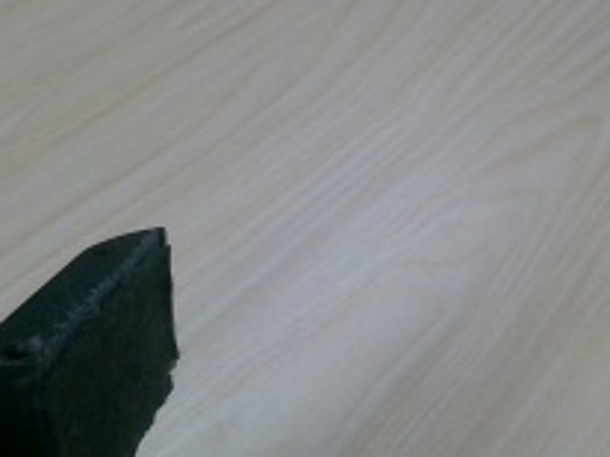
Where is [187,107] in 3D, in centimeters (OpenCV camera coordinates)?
(-5.3, -5.5, 29.8)

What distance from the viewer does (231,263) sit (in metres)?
0.252

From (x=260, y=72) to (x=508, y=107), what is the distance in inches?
4.66

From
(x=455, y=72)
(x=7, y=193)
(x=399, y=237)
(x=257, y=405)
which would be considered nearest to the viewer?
(x=257, y=405)

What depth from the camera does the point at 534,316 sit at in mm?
233

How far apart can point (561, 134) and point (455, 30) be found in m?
0.081

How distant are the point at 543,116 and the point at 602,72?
4.6cm

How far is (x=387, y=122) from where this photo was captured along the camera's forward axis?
28.8 centimetres

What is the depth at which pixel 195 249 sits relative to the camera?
256 millimetres

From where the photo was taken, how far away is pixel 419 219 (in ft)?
0.850

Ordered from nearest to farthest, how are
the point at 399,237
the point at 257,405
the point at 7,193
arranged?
the point at 257,405 → the point at 399,237 → the point at 7,193

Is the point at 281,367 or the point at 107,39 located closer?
the point at 281,367

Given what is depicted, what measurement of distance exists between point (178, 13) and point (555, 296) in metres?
0.231

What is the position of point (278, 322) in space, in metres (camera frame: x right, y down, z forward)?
(-0.009, 0.035, 0.237)

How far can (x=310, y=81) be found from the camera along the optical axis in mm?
304

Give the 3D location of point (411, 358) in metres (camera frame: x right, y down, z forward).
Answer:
(0.038, 0.046, 0.227)

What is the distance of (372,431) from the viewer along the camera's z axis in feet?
0.703

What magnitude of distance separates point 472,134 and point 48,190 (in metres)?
0.183

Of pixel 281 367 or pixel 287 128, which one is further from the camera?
pixel 287 128

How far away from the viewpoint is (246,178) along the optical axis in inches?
10.79

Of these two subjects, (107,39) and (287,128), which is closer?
(287,128)

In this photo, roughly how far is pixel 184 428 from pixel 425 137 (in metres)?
0.157

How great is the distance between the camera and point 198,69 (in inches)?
12.25
